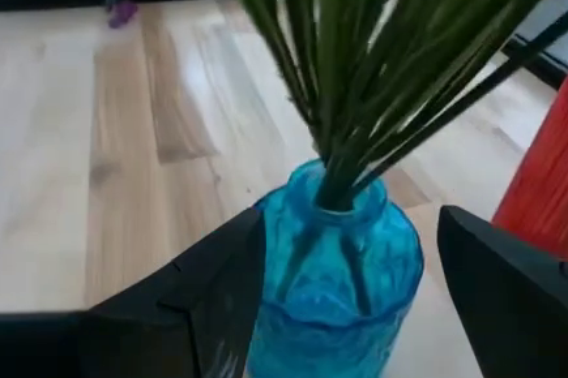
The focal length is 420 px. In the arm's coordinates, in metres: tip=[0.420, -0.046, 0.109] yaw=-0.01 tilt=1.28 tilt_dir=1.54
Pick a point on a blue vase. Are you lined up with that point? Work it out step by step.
Blue vase: pixel (336, 301)
Going straight down, the gripper lands at: (355, 227)
Gap right in the image ≈ -0.002 m
Gap up in the image ≈ -0.007 m
Image right, in the arm's axes = (cos(yaw), sin(yaw)) = (cos(-0.01), sin(-0.01)) = (1.000, -0.010)
Image up, in the arm's axes = (-sin(yaw), cos(yaw)) = (0.010, 1.000)
Move = gap right · image right + gap up · image up = -0.002 · (1.000, -0.010) + (-0.007) · (0.010, 1.000) = (-0.002, -0.007) m
New position = tip + move = (0.420, -0.046) + (-0.002, -0.007) = (0.418, -0.053) m
Length of the move = √((-0.002)² + (-0.007)²) = 0.007 m
Lined up (within 0.02 m)? 0.007 < 0.02, so yes
